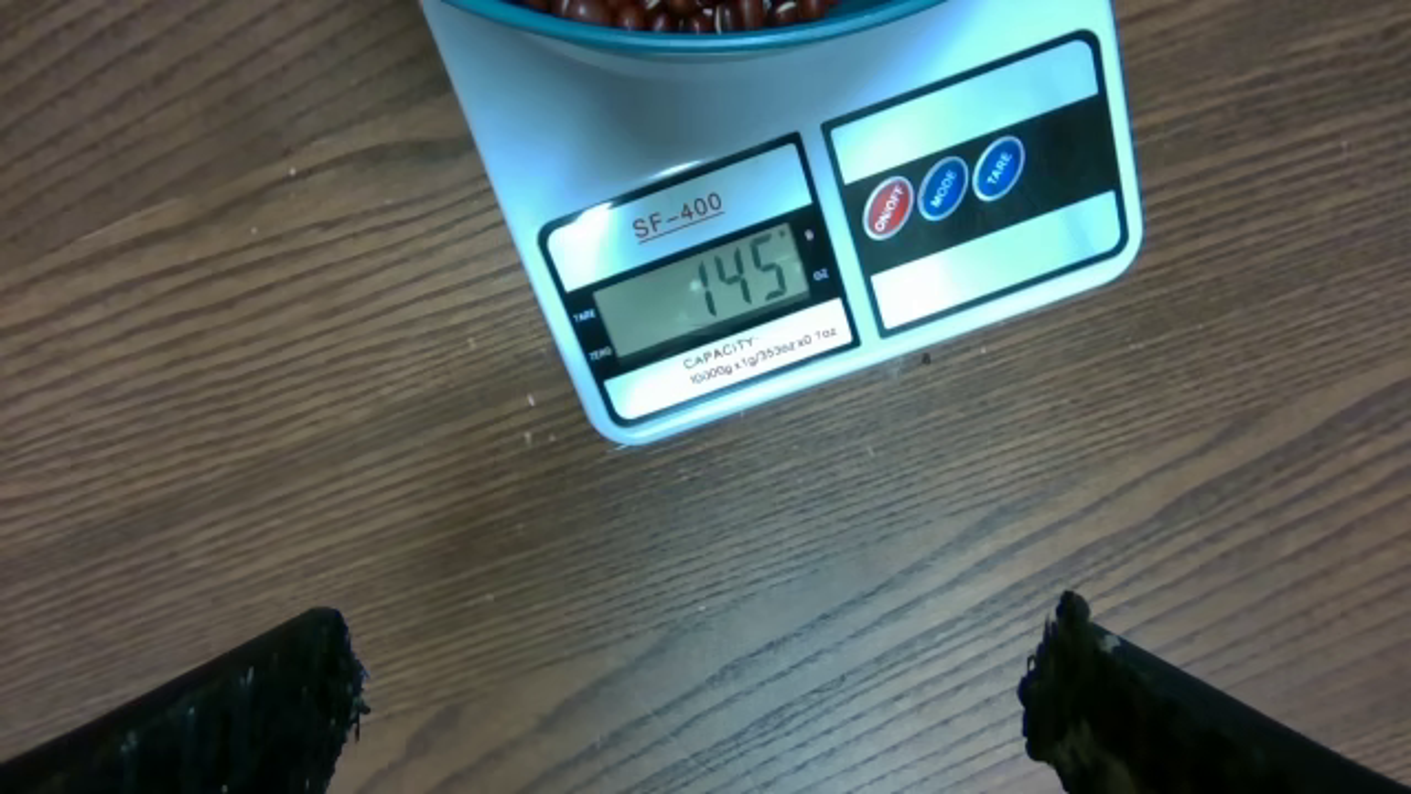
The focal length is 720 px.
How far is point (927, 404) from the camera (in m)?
0.207
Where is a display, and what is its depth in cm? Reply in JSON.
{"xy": [733, 283], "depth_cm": 18.1}
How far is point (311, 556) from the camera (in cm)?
21.1
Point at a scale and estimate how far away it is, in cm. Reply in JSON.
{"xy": [801, 208], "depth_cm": 17.7}
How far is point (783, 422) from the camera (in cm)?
20.7
